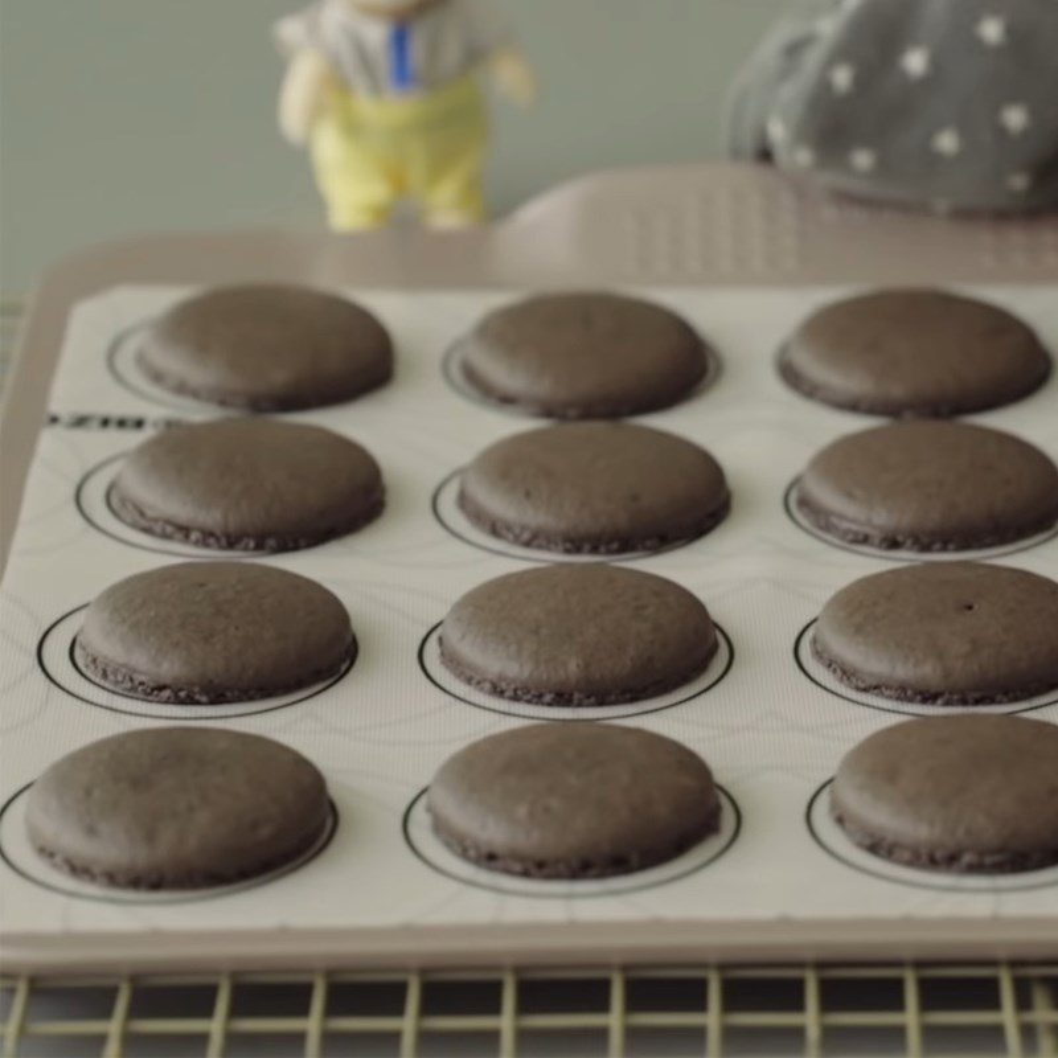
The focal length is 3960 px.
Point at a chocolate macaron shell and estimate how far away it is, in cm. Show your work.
Location: (177, 810)
Edges: (27, 815), (325, 802)
Apparent size = √((325 − 27)² + (815 − 802)²) = 298 px
True size ≈ 4.4 cm
Distance from the camera = focal length × true size ÷ apparent size = 3960 × 4.4 ÷ 298 = 58.5 cm
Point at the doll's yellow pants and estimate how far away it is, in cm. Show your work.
Location: (402, 156)
Edges: (315, 168), (487, 143)
Apparent size = √((487 − 315)² + (168 − 143)²) = 174 px
True size ≈ 3.6 cm
Distance from the camera = focal length × true size ÷ apparent size = 3960 × 3.6 ÷ 174 = 81.9 cm
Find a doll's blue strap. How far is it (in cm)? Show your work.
Location: (401, 58)
Edges: (398, 23), (404, 90)
Apparent size = √((404 − 398)² + (90 − 23)²) = 67 px
True size ≈ 1.4 cm
Distance from the camera = focal length × true size ÷ apparent size = 3960 × 1.4 ÷ 67 = 82.7 cm
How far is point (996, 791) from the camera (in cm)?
58.1
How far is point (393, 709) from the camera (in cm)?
61.9
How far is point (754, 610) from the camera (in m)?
0.644
